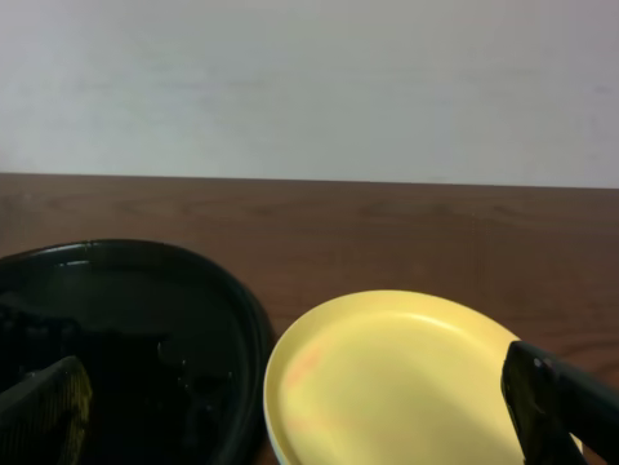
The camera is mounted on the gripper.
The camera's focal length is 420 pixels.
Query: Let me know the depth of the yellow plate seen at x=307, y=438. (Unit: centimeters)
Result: approximately 25.7 centimeters
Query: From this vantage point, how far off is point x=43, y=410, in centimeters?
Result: approximately 7.6 centimeters
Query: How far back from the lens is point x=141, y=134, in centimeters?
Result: approximately 61.1 centimeters
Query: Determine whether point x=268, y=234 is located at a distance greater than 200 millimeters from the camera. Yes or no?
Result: yes
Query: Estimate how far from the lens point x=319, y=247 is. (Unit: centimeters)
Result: approximately 46.7 centimeters
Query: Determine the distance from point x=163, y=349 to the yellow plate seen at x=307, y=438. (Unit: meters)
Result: approximately 0.139 meters
